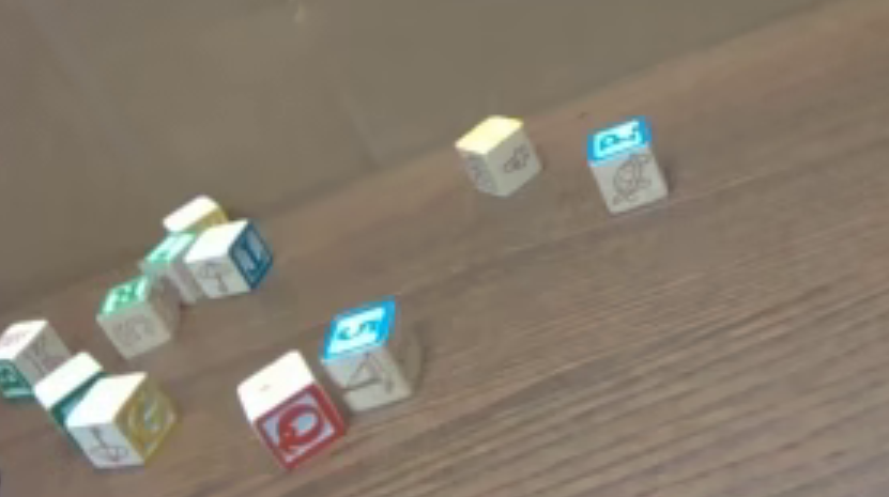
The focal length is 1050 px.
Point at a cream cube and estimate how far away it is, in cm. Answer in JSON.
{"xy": [123, 418], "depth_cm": 46.2}
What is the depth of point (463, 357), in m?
0.445
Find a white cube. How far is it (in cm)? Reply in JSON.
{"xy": [624, 145], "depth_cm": 48.4}
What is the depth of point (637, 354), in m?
0.399
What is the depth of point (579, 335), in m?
0.426
